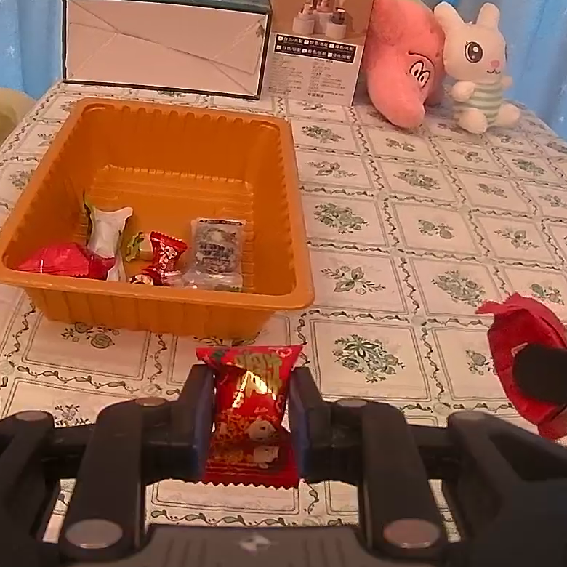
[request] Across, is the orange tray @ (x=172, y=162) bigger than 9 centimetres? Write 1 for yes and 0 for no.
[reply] 1
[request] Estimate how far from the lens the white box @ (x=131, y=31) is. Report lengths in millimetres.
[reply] 658 millimetres
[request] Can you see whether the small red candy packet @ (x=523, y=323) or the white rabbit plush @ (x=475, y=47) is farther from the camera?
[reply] the white rabbit plush
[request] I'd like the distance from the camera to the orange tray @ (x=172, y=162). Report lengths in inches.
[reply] 21.4 inches
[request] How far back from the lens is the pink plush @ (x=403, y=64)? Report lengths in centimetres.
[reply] 71.3 centimetres
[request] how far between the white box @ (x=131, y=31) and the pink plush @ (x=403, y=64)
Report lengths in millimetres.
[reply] 373 millimetres
